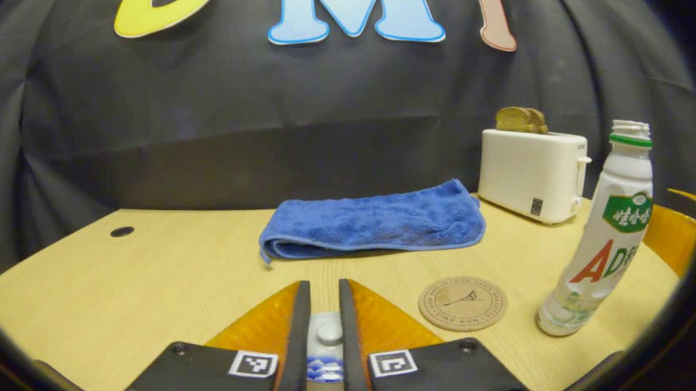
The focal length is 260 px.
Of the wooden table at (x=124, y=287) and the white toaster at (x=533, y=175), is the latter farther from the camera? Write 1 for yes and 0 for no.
1
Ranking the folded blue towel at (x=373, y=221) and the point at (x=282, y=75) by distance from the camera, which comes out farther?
point at (x=282, y=75)
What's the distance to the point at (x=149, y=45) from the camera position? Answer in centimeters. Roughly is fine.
37
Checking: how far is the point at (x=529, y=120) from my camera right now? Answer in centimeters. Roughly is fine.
39
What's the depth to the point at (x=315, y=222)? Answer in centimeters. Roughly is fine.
40
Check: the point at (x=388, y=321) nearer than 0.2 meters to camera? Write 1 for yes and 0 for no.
1
